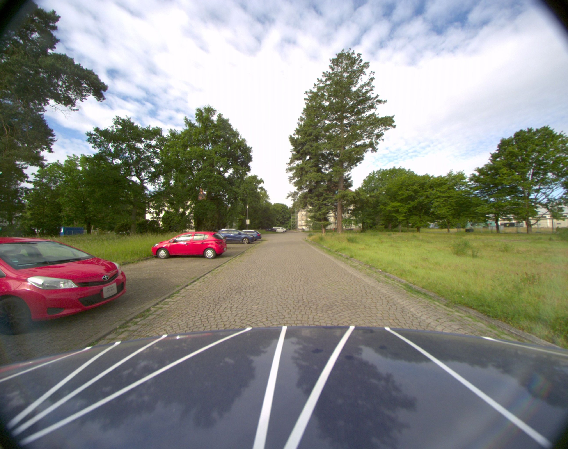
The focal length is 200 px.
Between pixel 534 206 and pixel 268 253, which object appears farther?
pixel 534 206

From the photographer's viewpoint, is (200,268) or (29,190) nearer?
(200,268)

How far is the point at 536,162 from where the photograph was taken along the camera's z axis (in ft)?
65.1

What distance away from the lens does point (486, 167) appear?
1022 inches

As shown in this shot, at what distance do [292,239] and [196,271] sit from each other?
65.4 ft

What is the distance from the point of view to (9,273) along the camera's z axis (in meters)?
3.30

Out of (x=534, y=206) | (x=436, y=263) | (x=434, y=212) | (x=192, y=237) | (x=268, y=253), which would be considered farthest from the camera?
(x=434, y=212)

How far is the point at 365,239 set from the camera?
19.3 metres

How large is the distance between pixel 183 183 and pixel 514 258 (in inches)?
1785

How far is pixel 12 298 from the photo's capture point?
120 inches

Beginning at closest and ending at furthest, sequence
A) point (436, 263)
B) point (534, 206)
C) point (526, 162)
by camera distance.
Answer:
point (436, 263) → point (526, 162) → point (534, 206)

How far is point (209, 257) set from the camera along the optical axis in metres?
10.7

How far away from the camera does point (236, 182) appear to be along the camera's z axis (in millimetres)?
40595

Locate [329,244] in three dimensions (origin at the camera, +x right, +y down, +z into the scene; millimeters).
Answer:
(3773, 1462, 16773)

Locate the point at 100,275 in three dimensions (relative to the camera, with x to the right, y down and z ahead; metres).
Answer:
(-3.83, 1.01, 4.15)

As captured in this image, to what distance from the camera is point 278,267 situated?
8485mm

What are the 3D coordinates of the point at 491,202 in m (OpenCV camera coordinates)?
(26.89, -3.22, 25.97)

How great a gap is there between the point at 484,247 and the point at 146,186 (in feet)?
145

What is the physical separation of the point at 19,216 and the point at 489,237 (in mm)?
68927

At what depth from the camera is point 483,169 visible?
1003 inches

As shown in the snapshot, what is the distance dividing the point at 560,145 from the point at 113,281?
112 ft

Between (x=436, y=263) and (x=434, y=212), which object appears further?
(x=434, y=212)

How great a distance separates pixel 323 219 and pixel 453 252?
921 inches
